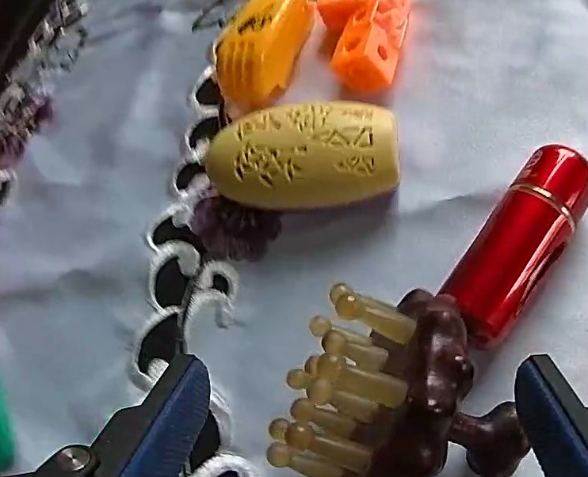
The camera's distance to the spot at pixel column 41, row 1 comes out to 378mm.
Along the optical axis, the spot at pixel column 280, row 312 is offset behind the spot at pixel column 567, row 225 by 42mm.
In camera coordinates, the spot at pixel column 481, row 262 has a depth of 137mm.
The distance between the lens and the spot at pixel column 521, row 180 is 145mm.
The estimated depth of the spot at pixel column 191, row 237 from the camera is 201mm.
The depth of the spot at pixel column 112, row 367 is 187mm.
